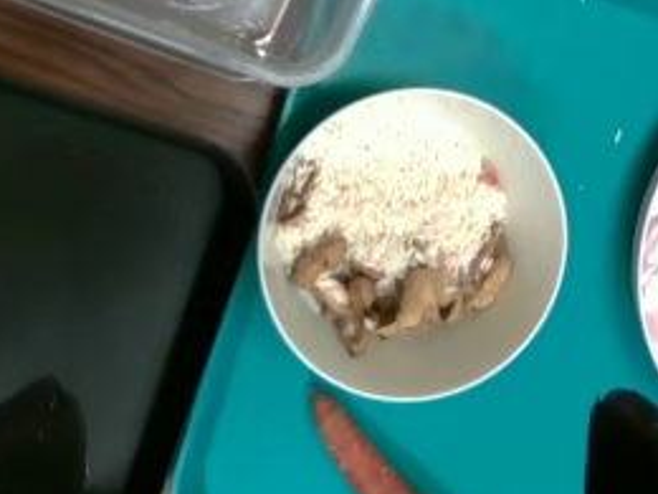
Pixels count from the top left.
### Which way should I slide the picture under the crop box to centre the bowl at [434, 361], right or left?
left

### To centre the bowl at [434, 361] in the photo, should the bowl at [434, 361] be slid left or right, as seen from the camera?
left

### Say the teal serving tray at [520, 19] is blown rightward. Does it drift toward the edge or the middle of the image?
the edge

